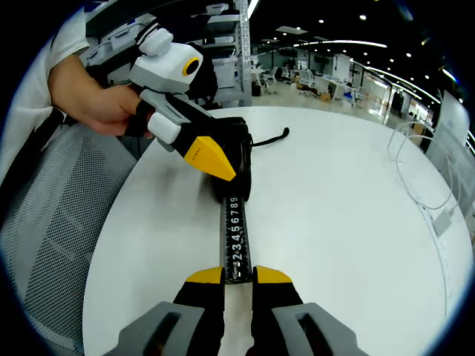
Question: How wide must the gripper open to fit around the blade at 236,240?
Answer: 0.019 m

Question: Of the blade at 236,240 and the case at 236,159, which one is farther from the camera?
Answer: the case

